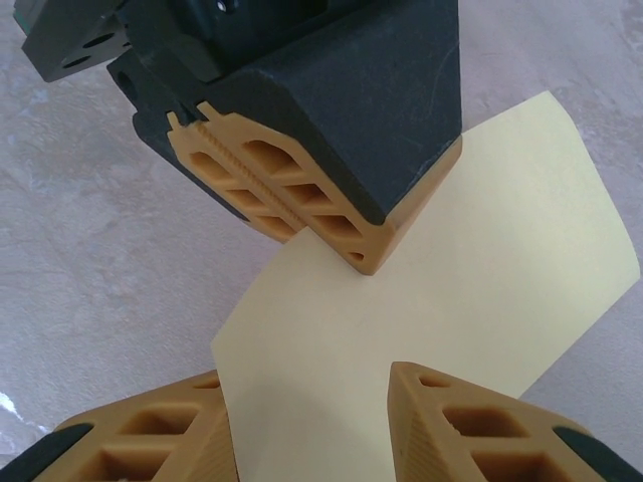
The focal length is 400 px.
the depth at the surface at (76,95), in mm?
around 153 mm

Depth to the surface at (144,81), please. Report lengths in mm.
around 76 mm

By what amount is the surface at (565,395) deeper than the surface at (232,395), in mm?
around 83 mm

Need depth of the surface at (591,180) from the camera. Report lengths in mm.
around 202 mm

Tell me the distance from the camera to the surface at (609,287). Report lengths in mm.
around 183 mm

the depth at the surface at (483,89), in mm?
around 208 mm

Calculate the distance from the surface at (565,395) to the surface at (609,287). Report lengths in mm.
around 59 mm

